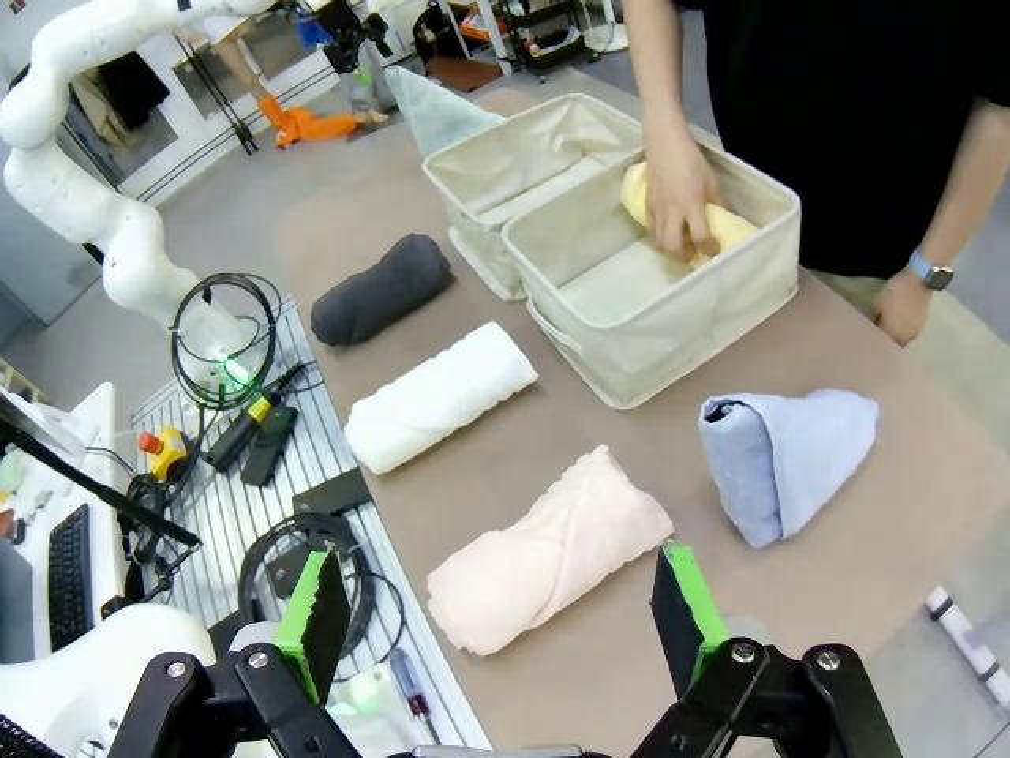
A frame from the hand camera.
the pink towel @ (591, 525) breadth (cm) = 8
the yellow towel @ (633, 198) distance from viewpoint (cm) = 67
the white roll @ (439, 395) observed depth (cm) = 62
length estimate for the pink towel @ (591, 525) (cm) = 21
